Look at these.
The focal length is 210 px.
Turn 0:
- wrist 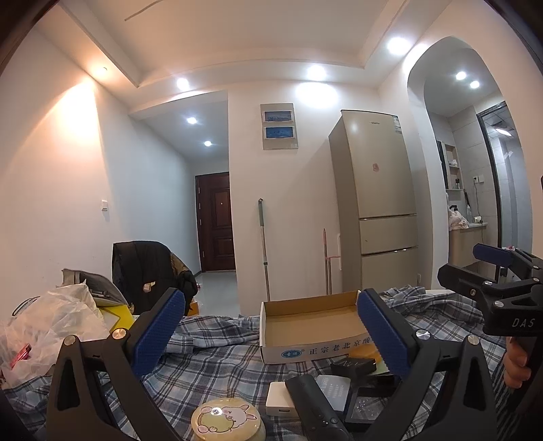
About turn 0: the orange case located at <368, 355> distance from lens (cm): 23.1
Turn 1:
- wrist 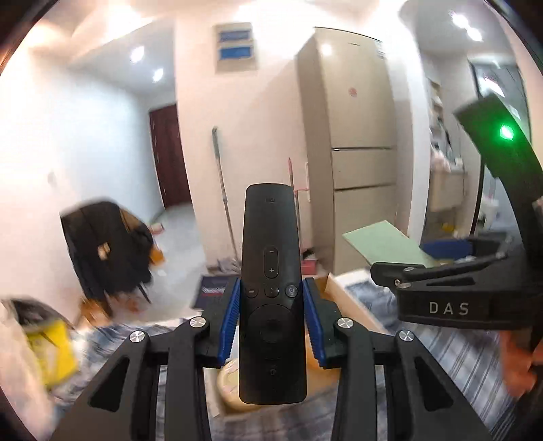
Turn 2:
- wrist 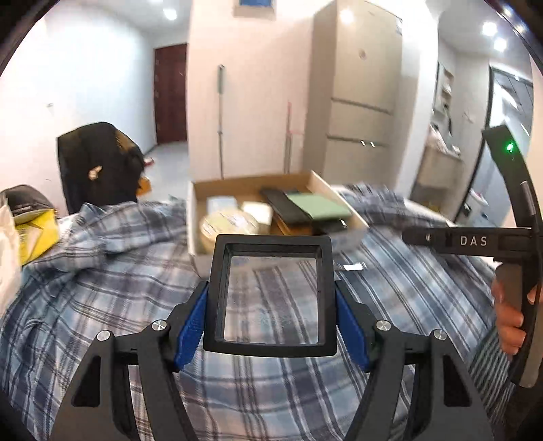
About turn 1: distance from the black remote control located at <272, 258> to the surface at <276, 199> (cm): 4.5
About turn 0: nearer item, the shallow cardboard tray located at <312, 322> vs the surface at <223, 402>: surface at <223, 402>
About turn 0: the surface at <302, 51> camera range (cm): 144.3
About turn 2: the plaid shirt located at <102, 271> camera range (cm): 21.7
